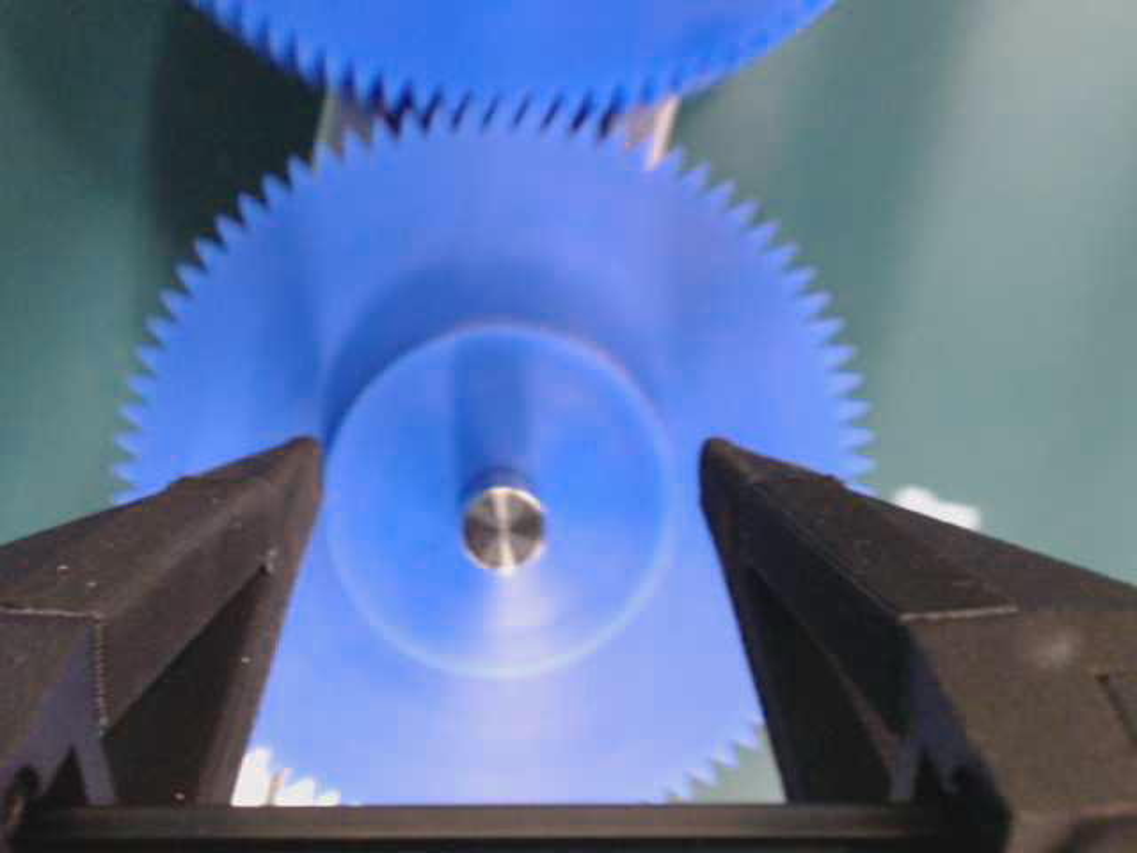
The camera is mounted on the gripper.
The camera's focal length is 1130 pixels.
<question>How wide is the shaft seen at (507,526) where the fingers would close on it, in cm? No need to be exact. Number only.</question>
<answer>1</answer>
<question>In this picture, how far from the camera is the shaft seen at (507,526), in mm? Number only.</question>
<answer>161</answer>
